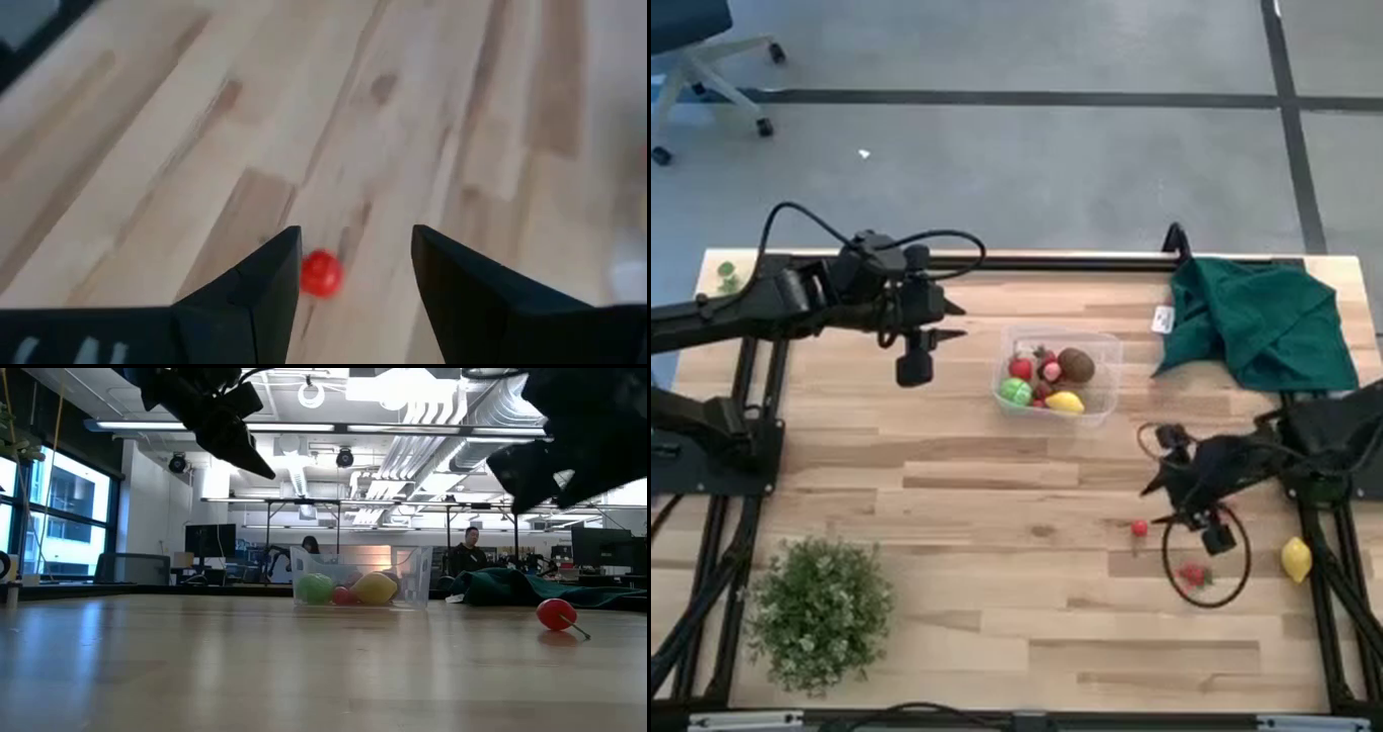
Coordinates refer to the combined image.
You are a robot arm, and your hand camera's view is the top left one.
If we only count the gripper's forward direction, how far is the tiny red fruit seen at (323,273) from the fingertips, in inches? Reply in plain English.
2.4 inches forward.
Tell me whether the tiny red fruit seen at (323,273) is left or right of the end effector. Reply in plain English.
The tiny red fruit seen at (323,273)? left.
Vertical offset of the tiny red fruit seen at (323,273) w.r.t. gripper axis, end-effector frame. Use inches. Reply in plain English.
Shift 2.3 inches down to line up.
